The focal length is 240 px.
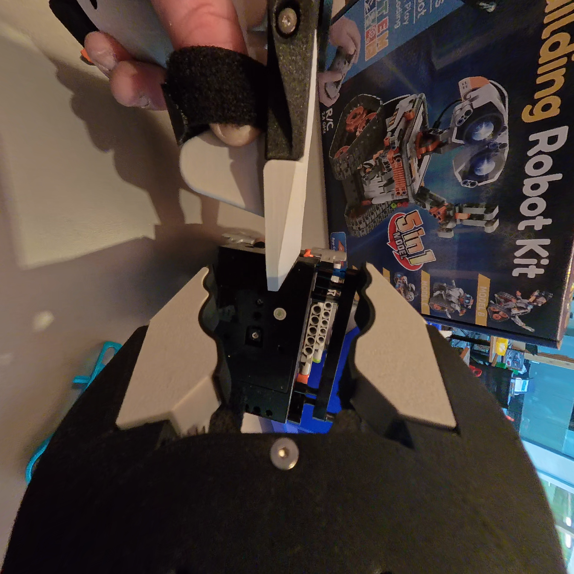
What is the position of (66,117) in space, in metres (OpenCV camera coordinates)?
(-0.140, -0.108, 0.153)

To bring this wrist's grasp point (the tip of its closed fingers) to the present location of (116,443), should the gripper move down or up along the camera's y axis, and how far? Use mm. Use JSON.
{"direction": "down", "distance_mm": 50}

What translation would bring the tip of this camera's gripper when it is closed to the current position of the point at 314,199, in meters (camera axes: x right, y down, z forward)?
(0.034, -0.097, 0.156)

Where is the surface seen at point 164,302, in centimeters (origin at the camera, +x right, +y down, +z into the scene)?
(-10.4, 1.3, 20.4)

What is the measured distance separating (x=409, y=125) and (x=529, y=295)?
0.587 feet

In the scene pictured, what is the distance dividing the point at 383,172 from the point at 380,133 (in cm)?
3.7

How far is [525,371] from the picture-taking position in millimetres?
4717

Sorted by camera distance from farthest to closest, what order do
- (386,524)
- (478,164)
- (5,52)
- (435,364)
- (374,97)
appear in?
1. (374,97)
2. (478,164)
3. (5,52)
4. (435,364)
5. (386,524)

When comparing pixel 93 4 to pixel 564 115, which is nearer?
pixel 93 4

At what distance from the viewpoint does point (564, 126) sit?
0.158 m

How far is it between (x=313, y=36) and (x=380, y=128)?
208mm

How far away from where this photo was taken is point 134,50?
0.358ft

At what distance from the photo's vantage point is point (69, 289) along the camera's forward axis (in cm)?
16.3

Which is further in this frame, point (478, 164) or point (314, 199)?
point (314, 199)

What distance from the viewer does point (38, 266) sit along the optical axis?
0.499 ft

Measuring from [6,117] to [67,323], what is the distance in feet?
0.407

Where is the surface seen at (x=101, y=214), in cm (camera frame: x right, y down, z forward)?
(-13.1, -5.1, 17.0)

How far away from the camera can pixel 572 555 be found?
3576 mm

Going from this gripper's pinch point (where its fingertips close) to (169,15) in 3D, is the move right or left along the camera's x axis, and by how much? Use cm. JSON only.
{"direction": "left", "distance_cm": 3.8}

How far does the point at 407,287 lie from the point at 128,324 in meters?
0.269

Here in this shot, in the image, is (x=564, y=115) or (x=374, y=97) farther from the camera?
(x=374, y=97)

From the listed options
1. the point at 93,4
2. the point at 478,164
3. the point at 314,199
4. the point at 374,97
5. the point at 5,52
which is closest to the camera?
the point at 93,4

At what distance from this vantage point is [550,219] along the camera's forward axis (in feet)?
0.566

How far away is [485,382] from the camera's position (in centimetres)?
257.9

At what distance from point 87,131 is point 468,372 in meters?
0.243

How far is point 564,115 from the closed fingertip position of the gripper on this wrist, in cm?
20.4

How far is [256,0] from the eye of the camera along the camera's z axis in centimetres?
8.8
